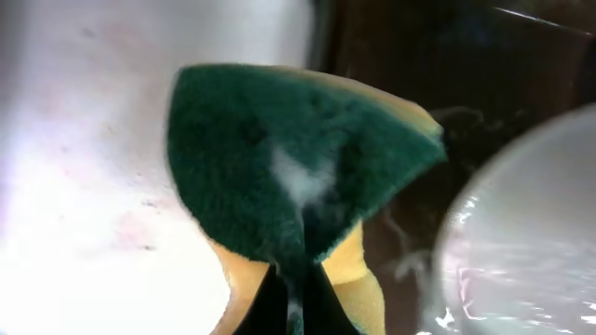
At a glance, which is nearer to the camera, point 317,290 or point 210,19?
point 317,290

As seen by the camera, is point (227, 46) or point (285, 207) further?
point (227, 46)

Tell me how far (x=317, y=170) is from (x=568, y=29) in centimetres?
27.5

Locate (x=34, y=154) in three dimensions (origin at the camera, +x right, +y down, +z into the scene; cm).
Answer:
(-15.5, -0.8, 17.6)

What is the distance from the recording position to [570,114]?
23.5cm

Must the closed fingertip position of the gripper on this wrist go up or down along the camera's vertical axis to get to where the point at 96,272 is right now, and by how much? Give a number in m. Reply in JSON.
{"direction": "down", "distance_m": 0.030}

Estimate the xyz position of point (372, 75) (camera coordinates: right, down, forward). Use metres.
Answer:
(0.053, -0.065, 0.214)

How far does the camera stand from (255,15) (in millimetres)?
191

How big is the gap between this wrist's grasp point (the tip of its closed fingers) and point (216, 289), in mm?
119

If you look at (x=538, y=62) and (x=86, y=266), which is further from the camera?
(x=538, y=62)

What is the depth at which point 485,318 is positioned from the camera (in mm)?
234

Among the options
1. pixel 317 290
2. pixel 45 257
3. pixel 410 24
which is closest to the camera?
pixel 317 290

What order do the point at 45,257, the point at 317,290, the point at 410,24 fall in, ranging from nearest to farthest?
the point at 317,290
the point at 45,257
the point at 410,24

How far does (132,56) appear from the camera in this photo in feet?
0.600

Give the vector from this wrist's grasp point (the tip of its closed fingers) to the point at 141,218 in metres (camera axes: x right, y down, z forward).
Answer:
(-0.096, -0.003, 0.091)

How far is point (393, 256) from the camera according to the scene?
0.222 metres

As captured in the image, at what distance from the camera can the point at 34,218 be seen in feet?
0.581

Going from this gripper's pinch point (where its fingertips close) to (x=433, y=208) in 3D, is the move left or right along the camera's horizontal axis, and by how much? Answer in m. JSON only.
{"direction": "right", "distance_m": 0.102}

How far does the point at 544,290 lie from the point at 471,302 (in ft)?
0.201

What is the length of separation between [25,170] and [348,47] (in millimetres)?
216

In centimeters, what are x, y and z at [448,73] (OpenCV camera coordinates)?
(11.0, -7.0, 22.1)

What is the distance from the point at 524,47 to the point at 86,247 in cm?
33.7

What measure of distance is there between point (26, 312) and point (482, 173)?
316 mm

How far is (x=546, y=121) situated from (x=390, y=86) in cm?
13.1

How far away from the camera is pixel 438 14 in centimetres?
21.8

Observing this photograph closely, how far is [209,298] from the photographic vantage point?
0.193 m

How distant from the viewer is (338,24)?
20.3 centimetres
